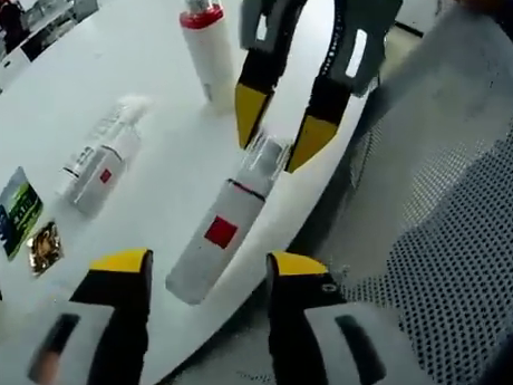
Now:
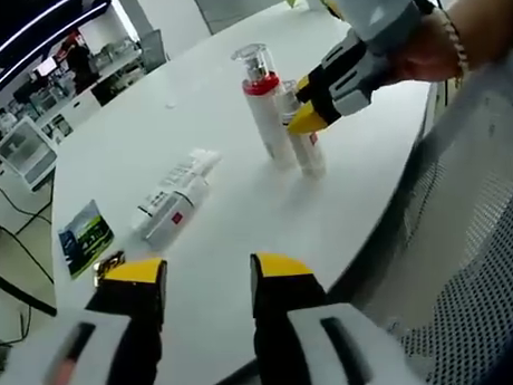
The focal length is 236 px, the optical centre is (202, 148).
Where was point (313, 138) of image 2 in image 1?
hidden
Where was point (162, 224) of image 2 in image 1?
[89, 185]
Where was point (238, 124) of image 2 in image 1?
[170, 66]
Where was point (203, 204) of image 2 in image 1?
[133, 158]
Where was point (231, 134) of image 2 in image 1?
[163, 77]
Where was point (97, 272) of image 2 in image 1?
[32, 249]
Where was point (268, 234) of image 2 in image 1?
[210, 189]
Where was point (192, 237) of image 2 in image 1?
[124, 197]
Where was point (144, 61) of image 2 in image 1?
[76, 13]
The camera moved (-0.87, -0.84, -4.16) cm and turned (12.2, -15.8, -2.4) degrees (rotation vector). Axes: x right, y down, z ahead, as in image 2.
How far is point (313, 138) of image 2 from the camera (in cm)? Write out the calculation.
In image 1: hidden, so can't triangulate
Depth by eye ≈ 25.1 cm
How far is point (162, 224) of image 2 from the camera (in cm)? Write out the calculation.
In image 1: (89, 185)
Lens distortion: too large to triangulate
Depth by eye ≈ 30.6 cm
